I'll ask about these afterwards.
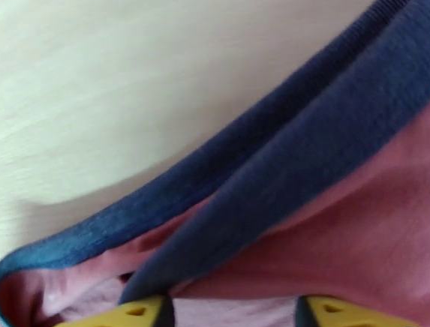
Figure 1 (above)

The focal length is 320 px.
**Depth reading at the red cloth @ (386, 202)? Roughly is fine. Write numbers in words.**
eight centimetres

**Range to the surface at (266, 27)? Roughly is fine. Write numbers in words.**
eight centimetres

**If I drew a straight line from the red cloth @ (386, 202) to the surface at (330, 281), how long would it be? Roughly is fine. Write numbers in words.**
three centimetres

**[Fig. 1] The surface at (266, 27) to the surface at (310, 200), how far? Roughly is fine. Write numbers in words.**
five centimetres

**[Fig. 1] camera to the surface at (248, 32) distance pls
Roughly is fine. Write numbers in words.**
eight centimetres

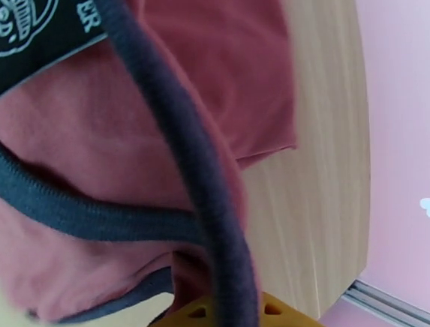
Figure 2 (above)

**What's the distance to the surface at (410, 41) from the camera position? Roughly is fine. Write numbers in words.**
twenty-nine centimetres

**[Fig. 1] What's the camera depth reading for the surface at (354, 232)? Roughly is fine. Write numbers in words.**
eight centimetres

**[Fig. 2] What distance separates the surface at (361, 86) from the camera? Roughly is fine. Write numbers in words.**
thirty-six centimetres

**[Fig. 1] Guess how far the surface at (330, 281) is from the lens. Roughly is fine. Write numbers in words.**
nine centimetres

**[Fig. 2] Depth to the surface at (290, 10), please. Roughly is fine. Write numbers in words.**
twenty-six centimetres

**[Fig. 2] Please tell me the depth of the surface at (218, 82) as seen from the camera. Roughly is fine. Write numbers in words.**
twenty-two centimetres

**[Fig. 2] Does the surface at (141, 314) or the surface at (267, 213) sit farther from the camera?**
the surface at (267, 213)

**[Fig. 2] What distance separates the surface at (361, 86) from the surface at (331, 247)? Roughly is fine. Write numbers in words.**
twenty-two centimetres

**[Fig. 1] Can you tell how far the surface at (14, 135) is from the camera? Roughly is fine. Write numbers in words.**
twelve centimetres

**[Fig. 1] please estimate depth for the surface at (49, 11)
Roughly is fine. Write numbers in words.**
eleven centimetres

